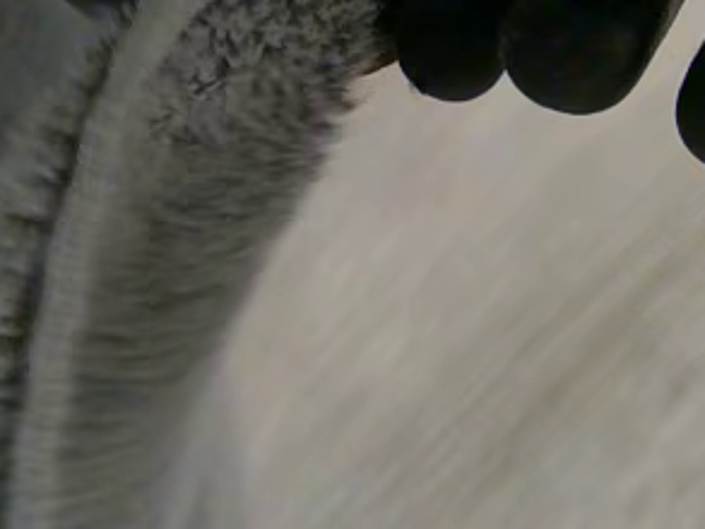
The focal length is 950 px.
The distance from the camera to the point at (494, 503) is 615 millimetres.
The distance from the camera to the point at (268, 520) is 676 millimetres.
The picture puts the point at (419, 296) at a depth of 671 millimetres.
The estimated depth of the point at (564, 513) from the camera is 595 millimetres.
The real-world distance between the point at (537, 441) and the point at (544, 510) is approximately 43 millimetres.
